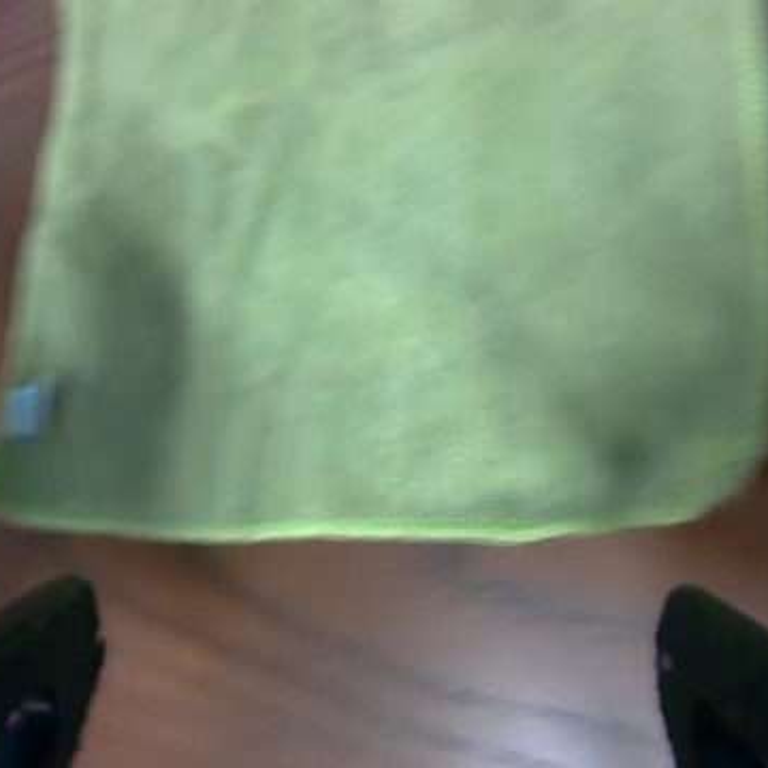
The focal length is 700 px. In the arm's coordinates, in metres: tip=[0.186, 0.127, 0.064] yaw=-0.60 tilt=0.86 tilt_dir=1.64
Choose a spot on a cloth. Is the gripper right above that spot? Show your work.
Cloth: pixel (402, 312)
Spot straight below the gripper: (572, 595)
Error right in the picture ≈ -0.043 m
Error up in the picture ≈ 0.072 m
Picture right, in the arm's axes = (cos(yaw), sin(yaw)) = (cos(-0.60), sin(-0.60)) = (0.825, -0.565)
Picture up, in the arm's axes = (-sin(yaw), cos(yaw)) = (0.565, 0.825)
Move = error right × picture right + error up × picture up = -0.043 × (0.825, -0.565) + 0.072 × (0.565, 0.825) = (0.005, 0.084) m
Goal = tip + move = (0.186, 0.127) + (0.005, 0.084) = (0.191, 0.211) m
Distance to move = √(0.005² + 0.084²) = 0.084 m
Lined up (within 0.02 m)? 0.084 ≥ 0.02, so no
